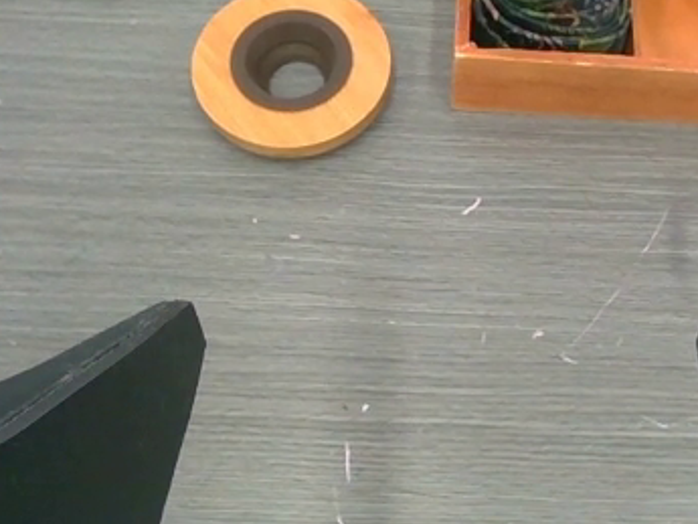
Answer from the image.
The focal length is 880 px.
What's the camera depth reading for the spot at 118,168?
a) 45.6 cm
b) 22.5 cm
a) 45.6 cm
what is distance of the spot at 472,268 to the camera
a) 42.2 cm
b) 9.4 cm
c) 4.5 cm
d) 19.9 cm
a) 42.2 cm
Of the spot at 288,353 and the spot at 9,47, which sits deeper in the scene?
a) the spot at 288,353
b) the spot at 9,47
b) the spot at 9,47
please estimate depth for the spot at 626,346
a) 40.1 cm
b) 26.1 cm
a) 40.1 cm
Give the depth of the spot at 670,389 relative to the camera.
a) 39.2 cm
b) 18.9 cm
a) 39.2 cm
